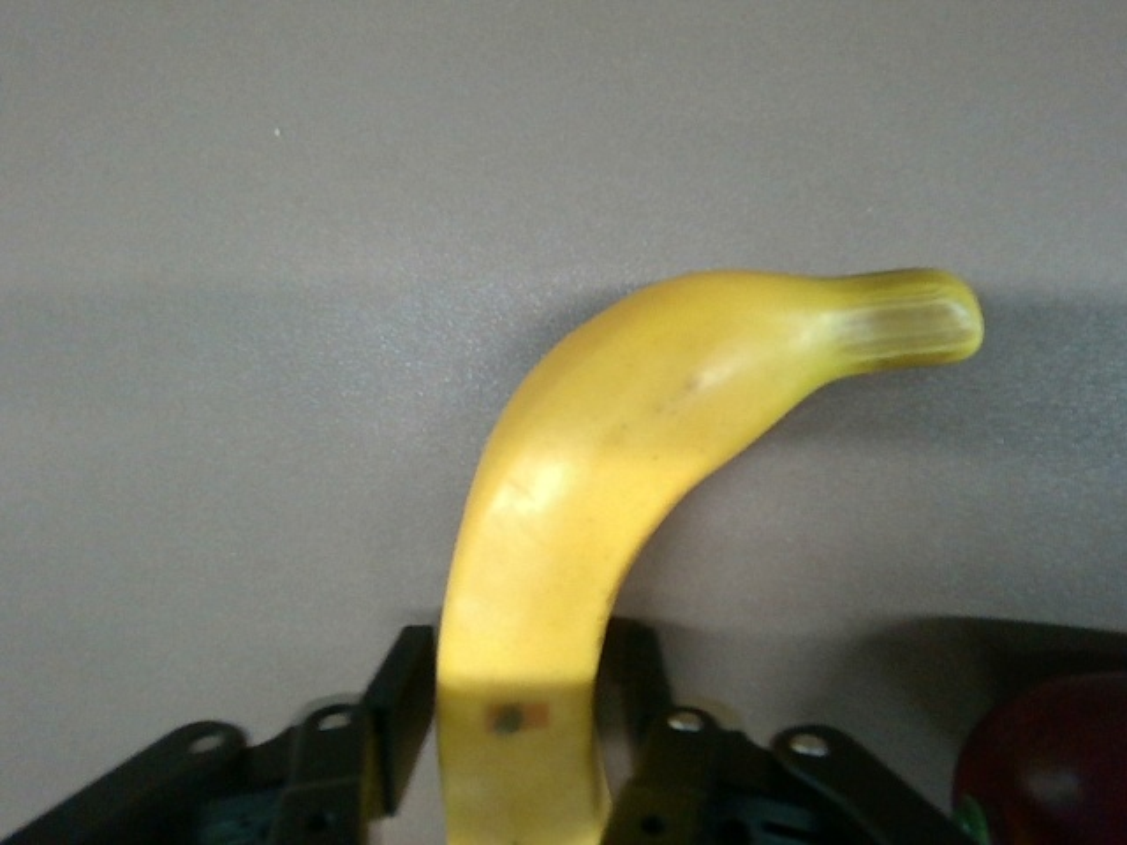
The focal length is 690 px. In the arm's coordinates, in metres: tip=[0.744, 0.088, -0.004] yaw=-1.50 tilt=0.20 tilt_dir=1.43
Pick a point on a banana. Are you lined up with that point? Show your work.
Banana: at (615, 442)
Where the gripper would land: (526, 688)
Error right in the image ≈ 0.027 m
Error up in the image ≈ 0.061 m
Image right, in the arm's axes = (cos(yaw), sin(yaw)) = (cos(-1.50), sin(-1.50)) = (0.071, -0.997)
Image up, in the arm's axes = (-sin(yaw), cos(yaw)) = (0.997, 0.071)
Move = error right * image right + error up * image up = 0.027 * (0.071, -0.997) + 0.061 * (0.997, 0.071) = (0.063, -0.023) m
Goal = tip + move = (0.744, 0.088) + (0.063, -0.023) = (0.807, 0.065) m
Length of the move = sqrt(0.063^2 + (-0.023)^2) = 0.067 m
Lined up (within 0.02 m)? 0.067 >= 0.02, so no
